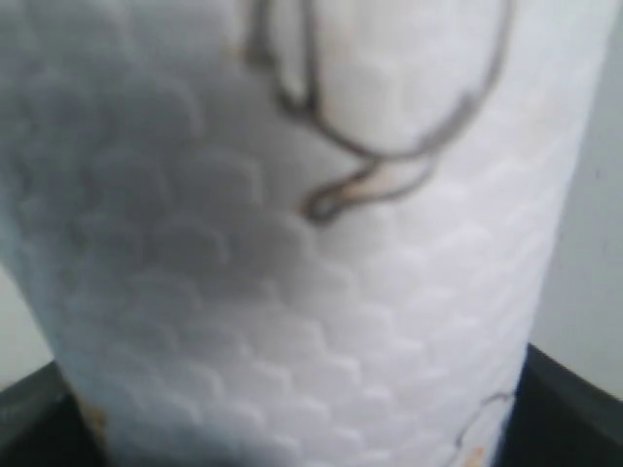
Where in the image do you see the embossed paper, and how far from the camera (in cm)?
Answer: (293, 244), 5cm
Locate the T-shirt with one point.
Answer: I don't see the T-shirt anywhere in the frame.
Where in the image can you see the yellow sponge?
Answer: I can't find the yellow sponge in this picture.
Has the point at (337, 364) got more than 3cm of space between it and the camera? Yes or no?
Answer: yes
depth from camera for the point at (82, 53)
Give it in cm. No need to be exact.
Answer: 4cm
